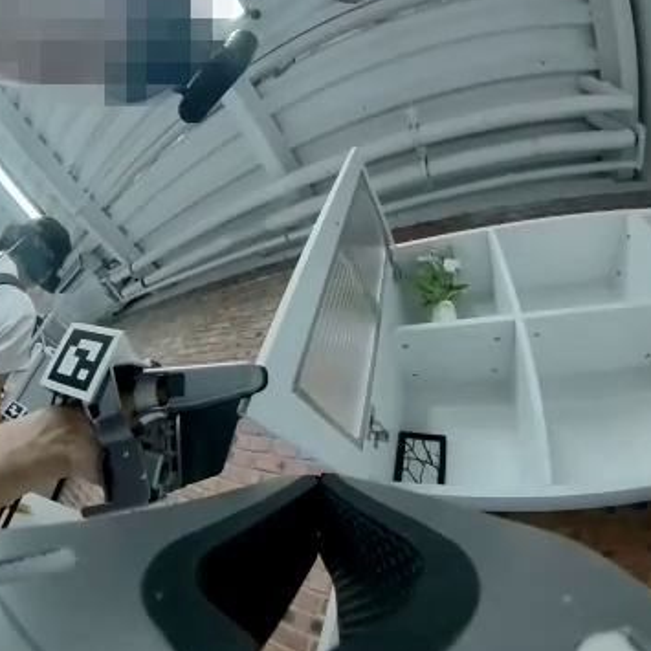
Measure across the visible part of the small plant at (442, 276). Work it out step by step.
Actual size ≈ 12.8 cm
Edges: (416, 286), (459, 270)
Size in the image = √((459 - 416)² + (286 - 270)²) = 46 px
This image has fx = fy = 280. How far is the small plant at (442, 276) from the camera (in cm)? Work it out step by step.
Depth = focal length × actual size / size in the image = 280 × 12.8 / 46 = 77.9 cm
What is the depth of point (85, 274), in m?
2.338
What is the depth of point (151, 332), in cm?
201.1
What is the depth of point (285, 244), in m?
1.598
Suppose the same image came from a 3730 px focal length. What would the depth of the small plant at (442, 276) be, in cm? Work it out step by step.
Depth = focal length × actual size / size in the image = 3730 × 12.8 / 46 = 1037.9 cm
